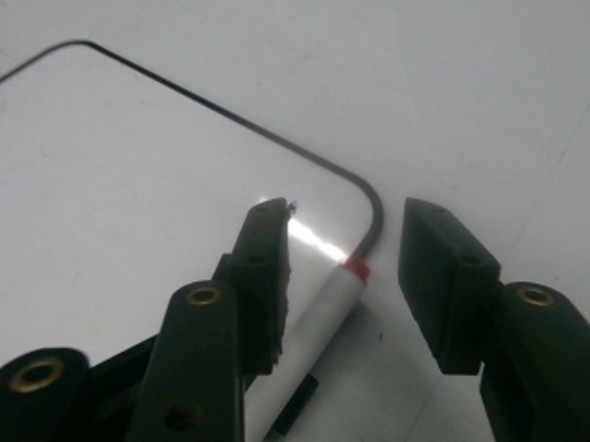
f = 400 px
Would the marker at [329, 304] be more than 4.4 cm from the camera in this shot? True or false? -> true
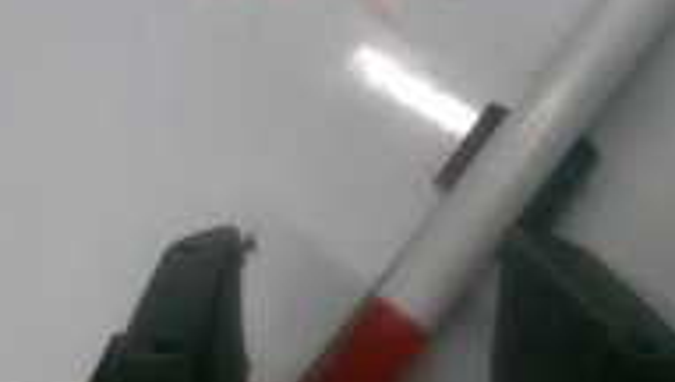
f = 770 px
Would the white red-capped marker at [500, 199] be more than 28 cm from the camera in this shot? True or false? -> false
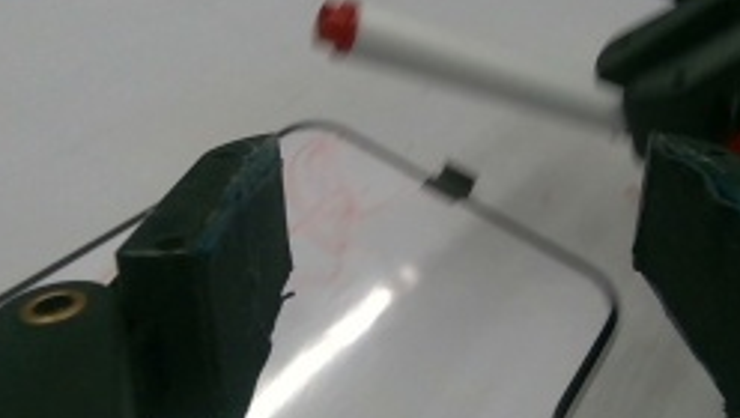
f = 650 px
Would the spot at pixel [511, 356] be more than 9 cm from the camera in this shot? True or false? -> true
